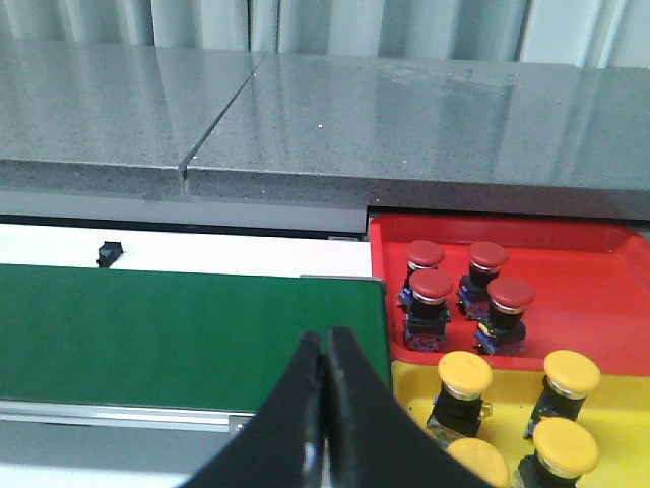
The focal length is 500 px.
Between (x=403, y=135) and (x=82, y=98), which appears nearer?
(x=403, y=135)

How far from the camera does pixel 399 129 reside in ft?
2.350

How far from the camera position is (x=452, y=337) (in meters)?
0.491

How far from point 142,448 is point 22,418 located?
0.088 meters

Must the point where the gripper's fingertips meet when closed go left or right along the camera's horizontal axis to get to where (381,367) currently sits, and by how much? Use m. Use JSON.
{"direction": "right", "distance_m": 0.041}

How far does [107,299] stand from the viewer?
42.3 centimetres

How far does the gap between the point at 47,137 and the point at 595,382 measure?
663 mm

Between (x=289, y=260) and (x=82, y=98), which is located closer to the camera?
(x=289, y=260)

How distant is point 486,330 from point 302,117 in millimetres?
435

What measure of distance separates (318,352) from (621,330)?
1.655ft

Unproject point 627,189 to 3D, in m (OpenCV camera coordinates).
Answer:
(0.344, -0.048, 0.569)

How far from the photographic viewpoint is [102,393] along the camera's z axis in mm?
341

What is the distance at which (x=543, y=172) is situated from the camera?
0.603m

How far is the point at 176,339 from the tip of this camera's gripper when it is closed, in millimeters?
298

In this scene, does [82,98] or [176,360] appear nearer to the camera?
[176,360]

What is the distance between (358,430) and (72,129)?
0.714 m

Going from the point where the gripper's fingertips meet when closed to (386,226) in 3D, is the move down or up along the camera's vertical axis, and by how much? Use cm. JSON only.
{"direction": "up", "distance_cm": 3.9}

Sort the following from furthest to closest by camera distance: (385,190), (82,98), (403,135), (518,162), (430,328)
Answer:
(82,98) → (403,135) → (518,162) → (385,190) → (430,328)

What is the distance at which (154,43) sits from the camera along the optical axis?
1.150 metres

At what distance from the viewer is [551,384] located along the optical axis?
363mm

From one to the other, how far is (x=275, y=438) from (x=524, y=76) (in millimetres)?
1053

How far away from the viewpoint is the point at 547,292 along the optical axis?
551 mm

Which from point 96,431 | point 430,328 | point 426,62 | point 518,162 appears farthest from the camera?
point 426,62

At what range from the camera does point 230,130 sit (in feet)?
2.275

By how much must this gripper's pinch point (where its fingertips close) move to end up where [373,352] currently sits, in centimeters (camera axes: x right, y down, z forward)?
(3.6, 5.9, 26.3)

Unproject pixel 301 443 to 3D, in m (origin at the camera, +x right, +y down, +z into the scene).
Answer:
(-0.003, 0.029, 0.070)

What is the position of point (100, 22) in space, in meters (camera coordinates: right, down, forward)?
(-0.503, -0.475, 1.146)
